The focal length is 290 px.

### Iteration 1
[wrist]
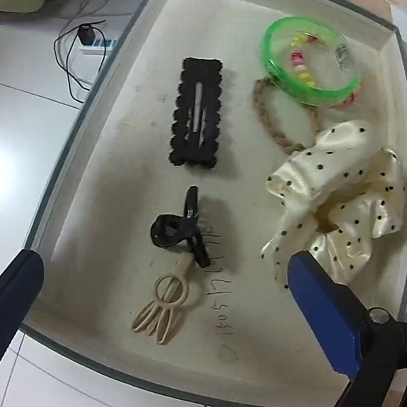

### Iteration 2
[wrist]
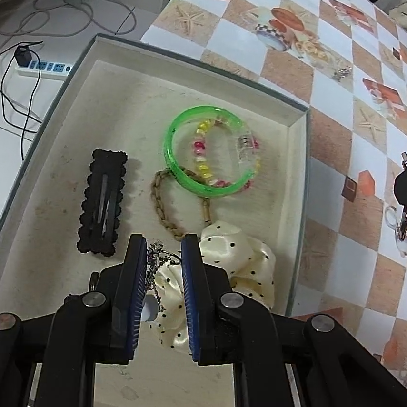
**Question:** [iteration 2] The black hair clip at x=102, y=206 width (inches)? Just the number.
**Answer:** 1.1

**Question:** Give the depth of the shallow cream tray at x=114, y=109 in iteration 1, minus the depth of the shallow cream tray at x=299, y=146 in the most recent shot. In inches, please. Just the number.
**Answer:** -2.2

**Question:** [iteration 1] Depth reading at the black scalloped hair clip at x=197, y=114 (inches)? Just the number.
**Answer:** 7.0

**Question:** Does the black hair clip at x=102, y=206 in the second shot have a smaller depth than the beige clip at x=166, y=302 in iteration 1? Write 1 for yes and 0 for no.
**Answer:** 0

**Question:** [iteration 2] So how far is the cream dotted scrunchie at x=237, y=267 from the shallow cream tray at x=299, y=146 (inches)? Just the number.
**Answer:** 5.6

